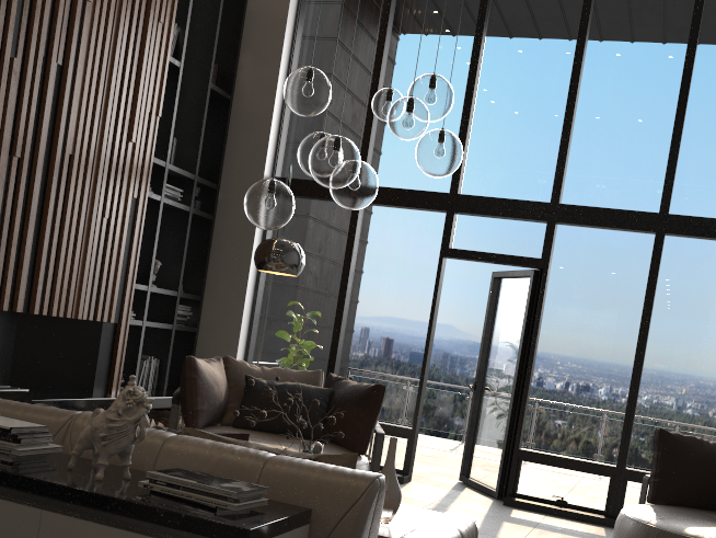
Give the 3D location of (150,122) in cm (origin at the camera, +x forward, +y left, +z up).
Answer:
(735, 157, 110)

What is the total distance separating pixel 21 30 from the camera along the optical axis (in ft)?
19.3

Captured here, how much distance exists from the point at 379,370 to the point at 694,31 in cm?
373

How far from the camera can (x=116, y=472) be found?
102 inches

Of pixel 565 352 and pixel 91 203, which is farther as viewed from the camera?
pixel 565 352

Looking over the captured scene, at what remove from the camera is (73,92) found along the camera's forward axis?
21.1 ft

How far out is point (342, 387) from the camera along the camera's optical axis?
6817 millimetres

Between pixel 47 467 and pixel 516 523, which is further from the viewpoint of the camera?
pixel 516 523

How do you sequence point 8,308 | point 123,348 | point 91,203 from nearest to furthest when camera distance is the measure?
point 8,308 → point 91,203 → point 123,348

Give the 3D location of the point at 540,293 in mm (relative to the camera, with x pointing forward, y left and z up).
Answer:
(8037, -1506, -209)

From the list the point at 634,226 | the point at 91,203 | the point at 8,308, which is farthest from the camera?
the point at 634,226

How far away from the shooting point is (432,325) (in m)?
8.30

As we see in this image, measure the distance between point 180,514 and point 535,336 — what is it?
610 cm

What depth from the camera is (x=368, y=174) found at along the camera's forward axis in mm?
4608

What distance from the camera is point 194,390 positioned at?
20.4 ft

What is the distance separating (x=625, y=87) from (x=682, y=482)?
344 centimetres

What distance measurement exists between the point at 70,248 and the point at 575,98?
4.26m

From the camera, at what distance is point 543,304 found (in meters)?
8.07

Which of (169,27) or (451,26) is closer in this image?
(169,27)

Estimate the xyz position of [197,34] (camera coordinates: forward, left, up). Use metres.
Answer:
(8.57, 1.40, 2.02)

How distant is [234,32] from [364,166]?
478cm

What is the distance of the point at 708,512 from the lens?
6.11 meters

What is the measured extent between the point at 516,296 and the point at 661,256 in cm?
126
